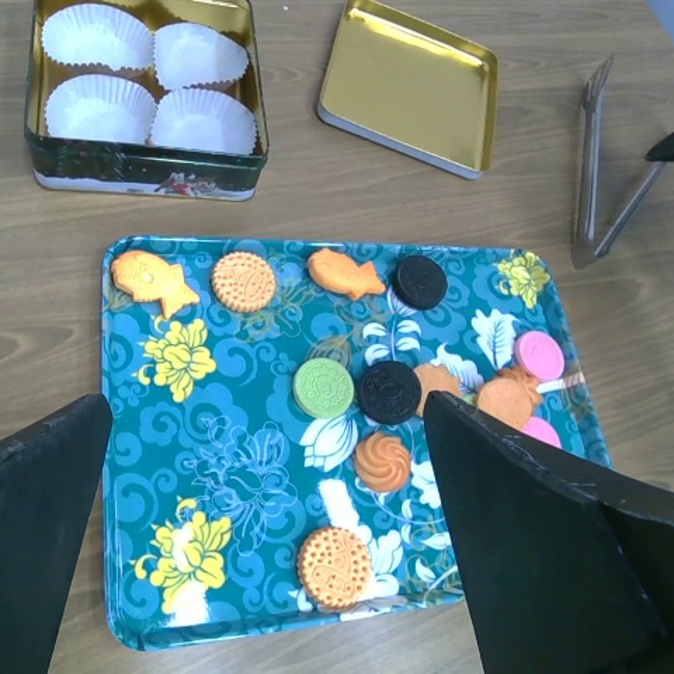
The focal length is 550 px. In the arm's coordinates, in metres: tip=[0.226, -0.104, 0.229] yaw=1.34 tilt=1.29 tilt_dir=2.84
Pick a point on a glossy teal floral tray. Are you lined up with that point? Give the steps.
Glossy teal floral tray: pixel (221, 478)
Where the gripper would land, going straight down: (187, 500)
Offset right in the image ~ 0.021 m
Offset up in the image ~ 0.015 m
Image right, in the arm's axes = (cos(yaw), sin(yaw)) = (cos(1.34), sin(1.34)) = (0.229, 0.973)
Image up, in the arm's axes = (-sin(yaw), cos(yaw)) = (-0.973, 0.229)
Move = offset right * image right + offset up * image up = 0.021 * (0.229, 0.973) + 0.015 * (-0.973, 0.229) = (-0.010, 0.024) m
Target = tip + move = (0.226, -0.104) + (-0.010, 0.024) = (0.216, -0.080) m
Length of the move = sqrt((-0.010)**2 + 0.024**2) = 0.026 m
Lined up (within 0.02 m)? 0.026 >= 0.02, so no
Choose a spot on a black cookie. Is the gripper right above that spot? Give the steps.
Black cookie: pixel (389, 392)
Where the gripper would land, going straight down: (187, 500)
Offset right in the image ~ 0.138 m
Offset up in the image ~ 0.077 m
Image right, in the arm's axes = (cos(yaw), sin(yaw)) = (cos(1.34), sin(1.34)) = (0.229, 0.973)
Image up, in the arm's axes = (-sin(yaw), cos(yaw)) = (-0.973, 0.229)
Move = offset right * image right + offset up * image up = 0.138 * (0.229, 0.973) + 0.077 * (-0.973, 0.229) = (-0.043, 0.152) m
Target = tip + move = (0.226, -0.104) + (-0.043, 0.152) = (0.183, 0.048) m
Length of the move = sqrt((-0.043)**2 + 0.152**2) = 0.158 m
Lined up (within 0.02 m)? 0.158 >= 0.02, so no
